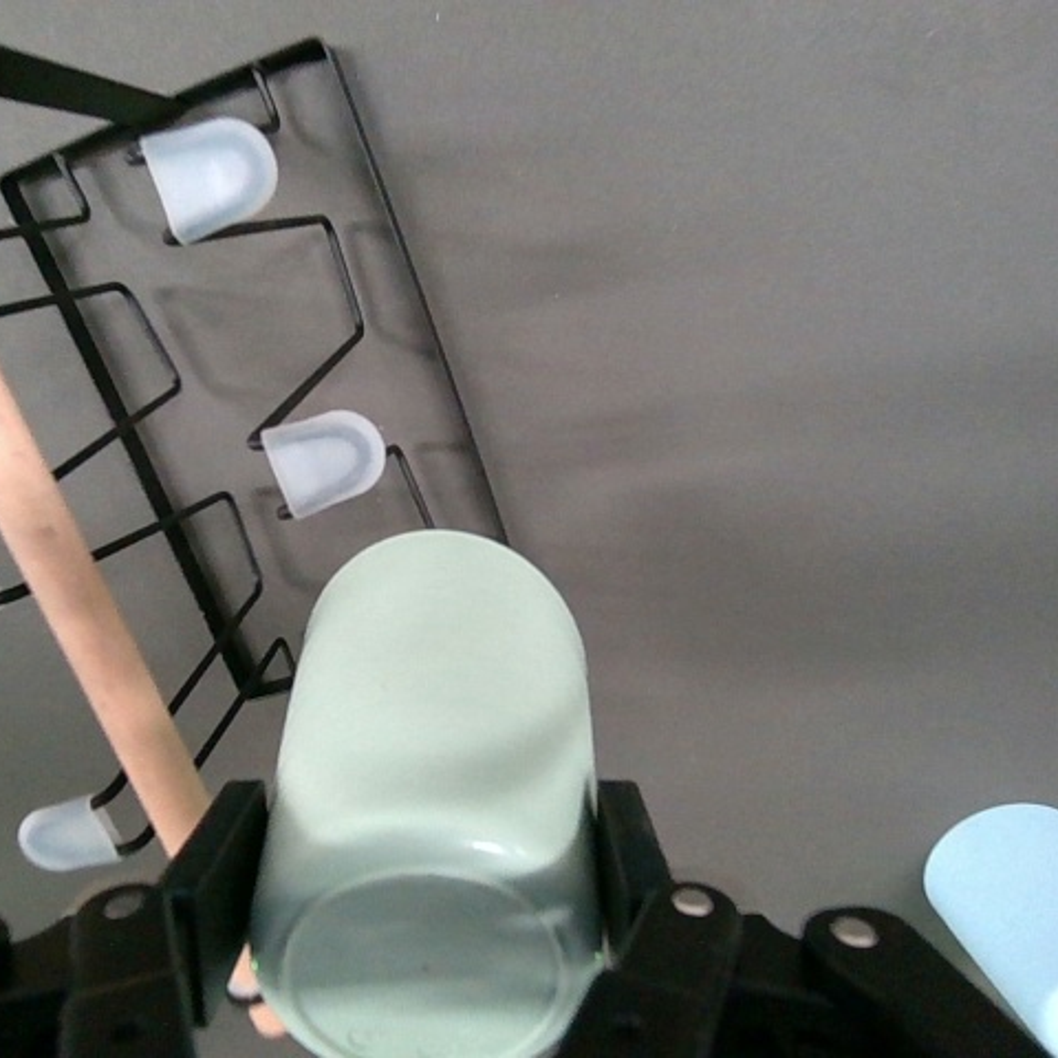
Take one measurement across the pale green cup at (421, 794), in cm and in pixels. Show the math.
Actual size ≈ 5.3 cm
Endpoints: (274, 794), (591, 794)
Size in pixels = 591 − 274 = 317 px
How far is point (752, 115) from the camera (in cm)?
29.2
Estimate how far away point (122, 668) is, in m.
0.156
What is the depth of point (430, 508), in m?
0.346
